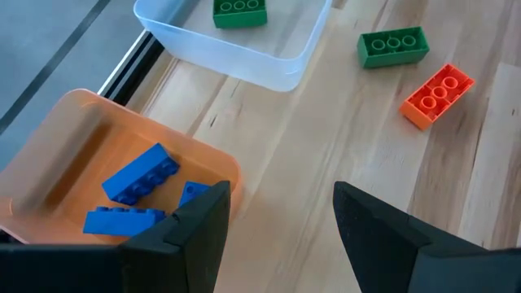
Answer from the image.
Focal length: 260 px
To move the view from the blue block located at (143, 174) over to the green block located at (395, 47), should the camera pan right or left? Answer: right
I want to add a text label beside the blue block located at (143, 174) on its side facing the gripper. Should it go to the left or right of the blue block located at (143, 174)? Answer: right
Is the gripper's horizontal pixel coordinate smaller or larger than the green block located at (395, 47)'s, when x is measured from the right edge of the camera image? Answer: larger
